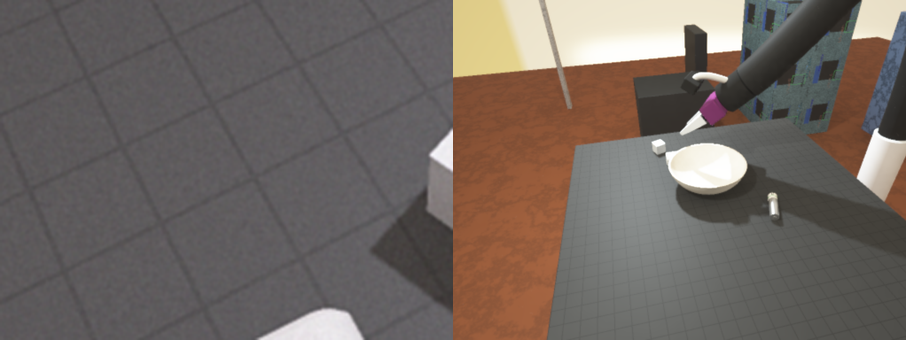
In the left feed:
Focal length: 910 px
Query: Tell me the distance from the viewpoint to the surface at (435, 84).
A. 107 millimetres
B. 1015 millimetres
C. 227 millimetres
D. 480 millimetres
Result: C. 227 millimetres
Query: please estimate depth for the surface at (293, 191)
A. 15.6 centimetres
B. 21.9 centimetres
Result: B. 21.9 centimetres
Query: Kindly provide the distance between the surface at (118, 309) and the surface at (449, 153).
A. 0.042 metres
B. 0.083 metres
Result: B. 0.083 metres
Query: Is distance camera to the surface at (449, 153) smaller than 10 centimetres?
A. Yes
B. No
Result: B. No
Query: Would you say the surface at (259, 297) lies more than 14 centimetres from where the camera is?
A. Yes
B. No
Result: A. Yes
